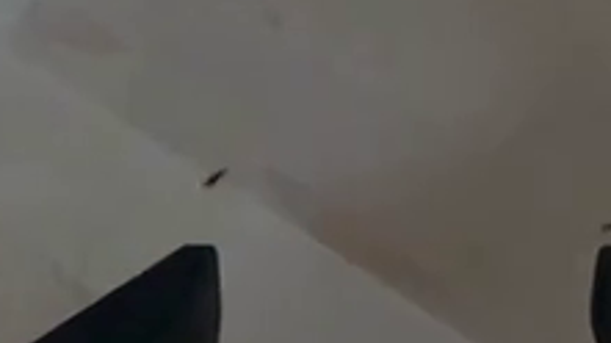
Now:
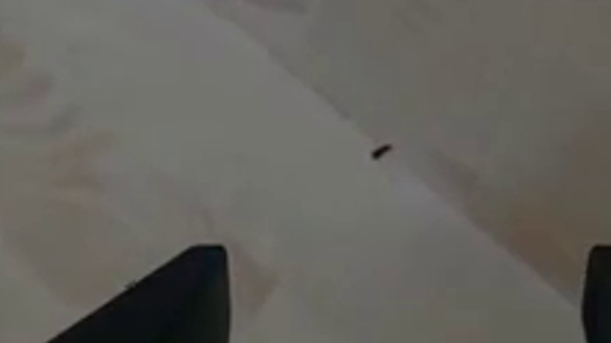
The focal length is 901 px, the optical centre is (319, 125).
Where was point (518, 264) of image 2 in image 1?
[355, 273]
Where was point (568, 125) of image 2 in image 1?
[384, 133]
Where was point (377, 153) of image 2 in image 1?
[209, 181]
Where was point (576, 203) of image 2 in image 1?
[401, 207]
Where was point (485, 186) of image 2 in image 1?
[314, 202]
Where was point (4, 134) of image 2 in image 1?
out of view
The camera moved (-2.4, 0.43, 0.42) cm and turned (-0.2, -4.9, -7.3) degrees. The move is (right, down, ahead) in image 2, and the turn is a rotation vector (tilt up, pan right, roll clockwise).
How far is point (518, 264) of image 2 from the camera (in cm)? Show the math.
Same point in image 1: (355, 273)
Lens distortion: small
Without the rotation = (355, 273) rotated by (0.2, 4.9, 7.3) degrees = (413, 279)
Disparity in x = 413 - 518 = -105 px
Pixels from centre = 413 - 319 = 94 px
Depth = (focal length × move right - pixels from centre × move ahead) / disparity = (901 × (-2.4) - 94 × 0.42) / (-105) = (-2162.4 - 39.48) / (-105) = -2201.88 / (-105) = 21.0 cm
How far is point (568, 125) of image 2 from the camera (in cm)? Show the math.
Same point in image 1: (384, 133)
Lens distortion: small
Without the rotation = (384, 133) rotated by (0.2, 4.9, 7.3) degrees = (461, 143)
Disparity in x = 461 - 568 = -107 px
Pixels from centre = 461 - 319 = 142 px
Depth = (focal length × move right - pixels from centre × move ahead) / disparity = (901 × (-2.4) - 142 × 0.42) / (-107) = (-2162.4 - 59.64) / (-107) = -2222.04 / (-107) = 20.8 cm
